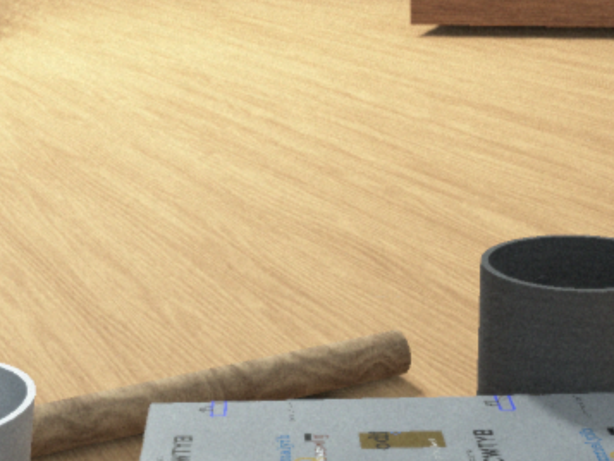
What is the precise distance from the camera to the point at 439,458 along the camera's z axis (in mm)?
471

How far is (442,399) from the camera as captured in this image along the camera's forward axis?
1.710 ft

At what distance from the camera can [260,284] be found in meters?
0.887

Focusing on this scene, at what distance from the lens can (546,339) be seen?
1.724 ft

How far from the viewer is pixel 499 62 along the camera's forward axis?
172.8 centimetres

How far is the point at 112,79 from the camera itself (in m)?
1.694

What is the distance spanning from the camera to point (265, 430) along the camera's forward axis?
495 mm
